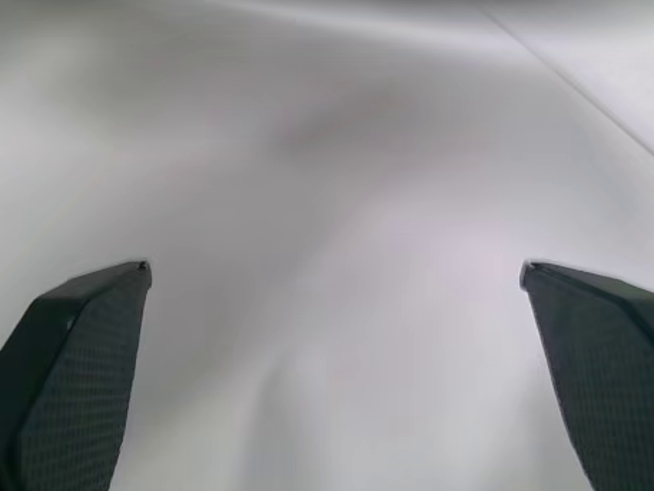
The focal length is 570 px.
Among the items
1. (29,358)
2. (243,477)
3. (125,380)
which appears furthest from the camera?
(243,477)

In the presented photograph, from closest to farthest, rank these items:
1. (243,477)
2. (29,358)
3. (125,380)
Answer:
(29,358) < (125,380) < (243,477)

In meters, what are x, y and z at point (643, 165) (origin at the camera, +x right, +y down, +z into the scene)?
(0.133, -0.034, 0.244)

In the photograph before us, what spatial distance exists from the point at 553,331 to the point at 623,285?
0.045 feet

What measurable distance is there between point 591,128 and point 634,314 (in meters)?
0.20

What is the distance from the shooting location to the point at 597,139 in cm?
24.5

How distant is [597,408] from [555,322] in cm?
1.7

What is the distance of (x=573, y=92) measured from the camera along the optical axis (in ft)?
0.84

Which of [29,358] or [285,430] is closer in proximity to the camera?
[29,358]

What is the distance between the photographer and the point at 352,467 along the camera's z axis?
153 millimetres

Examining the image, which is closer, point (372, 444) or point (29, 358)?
point (29, 358)

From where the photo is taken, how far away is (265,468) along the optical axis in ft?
0.48

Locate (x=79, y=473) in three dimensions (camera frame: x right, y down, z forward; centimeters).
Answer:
(-3.0, 2.8, 6.8)

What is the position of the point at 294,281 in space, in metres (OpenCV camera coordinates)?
(-0.010, 0.011, 0.174)

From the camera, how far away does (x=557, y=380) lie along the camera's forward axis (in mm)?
93

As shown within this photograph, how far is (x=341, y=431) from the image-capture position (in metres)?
0.16

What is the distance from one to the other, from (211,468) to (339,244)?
0.08 m

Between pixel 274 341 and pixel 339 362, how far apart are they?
2.0cm

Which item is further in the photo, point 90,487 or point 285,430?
point 285,430

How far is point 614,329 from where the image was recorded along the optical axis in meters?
0.08

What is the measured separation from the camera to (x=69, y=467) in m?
0.07

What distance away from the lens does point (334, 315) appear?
0.17m
